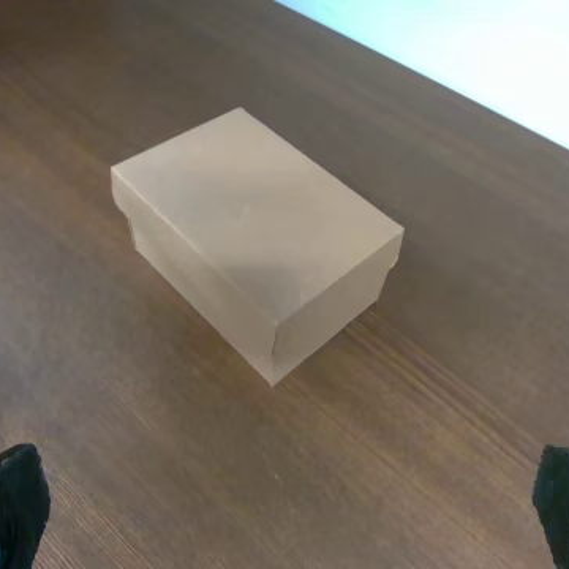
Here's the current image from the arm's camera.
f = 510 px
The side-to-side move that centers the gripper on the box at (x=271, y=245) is 2.0 cm to the left.
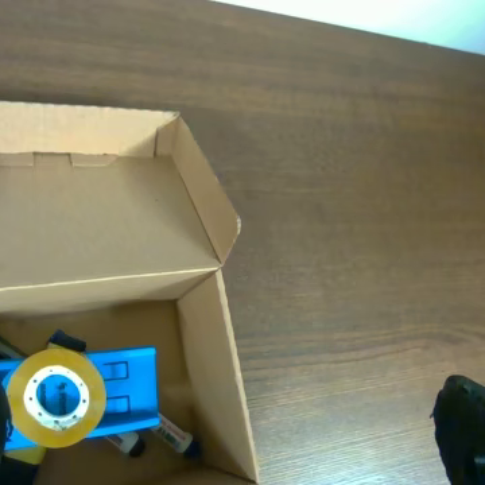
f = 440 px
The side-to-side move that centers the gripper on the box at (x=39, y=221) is 12.0 cm to the left.
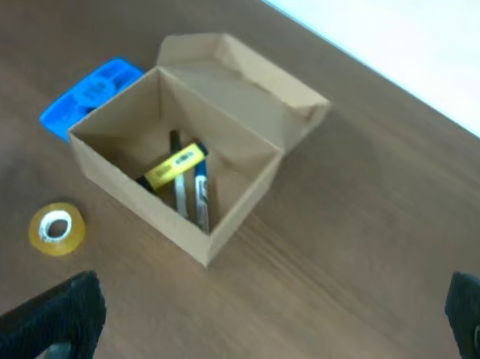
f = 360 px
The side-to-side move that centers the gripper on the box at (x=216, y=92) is 8.2 cm to the left.
